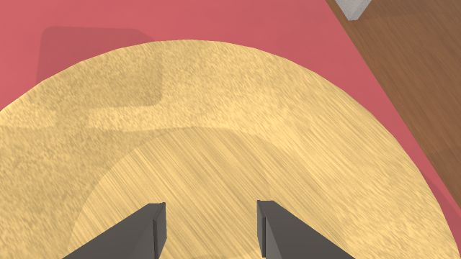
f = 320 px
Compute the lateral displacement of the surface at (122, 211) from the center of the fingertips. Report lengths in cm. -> left 4.4cm
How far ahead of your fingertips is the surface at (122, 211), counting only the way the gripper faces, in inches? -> 0.5in
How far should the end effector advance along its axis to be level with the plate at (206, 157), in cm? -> 3.7cm
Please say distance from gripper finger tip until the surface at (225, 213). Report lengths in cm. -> 2.2cm
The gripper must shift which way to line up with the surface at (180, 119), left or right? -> left
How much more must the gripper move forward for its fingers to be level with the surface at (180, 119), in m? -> 0.047m
